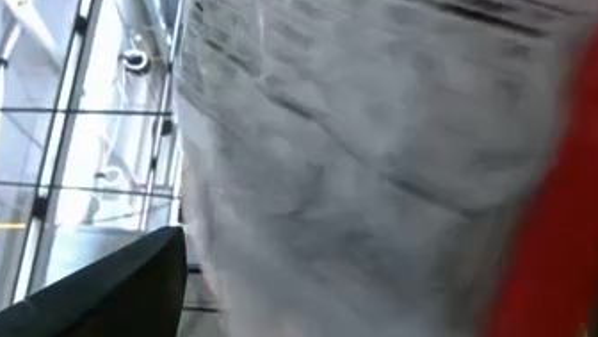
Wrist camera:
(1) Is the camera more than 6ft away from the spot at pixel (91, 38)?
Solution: yes
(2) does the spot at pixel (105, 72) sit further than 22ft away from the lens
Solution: no
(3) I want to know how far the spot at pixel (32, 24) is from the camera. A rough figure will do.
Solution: 13ft
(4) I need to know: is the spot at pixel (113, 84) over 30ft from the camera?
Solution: no
